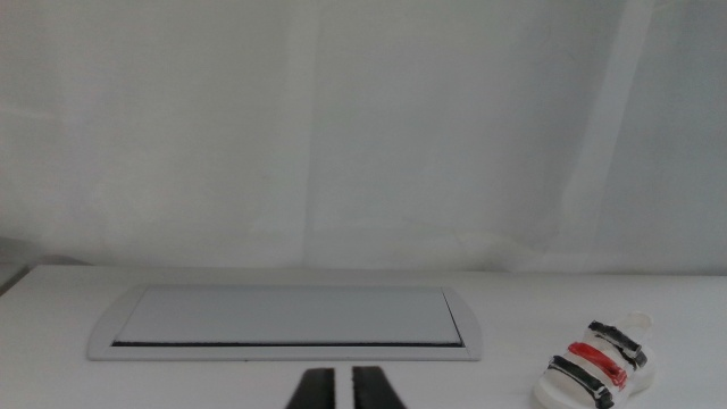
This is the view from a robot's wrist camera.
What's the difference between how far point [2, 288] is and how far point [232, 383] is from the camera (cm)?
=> 11.8 centimetres
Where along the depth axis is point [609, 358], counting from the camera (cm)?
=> 37.7 centimetres
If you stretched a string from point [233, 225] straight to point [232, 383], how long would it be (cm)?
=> 20.2 centimetres
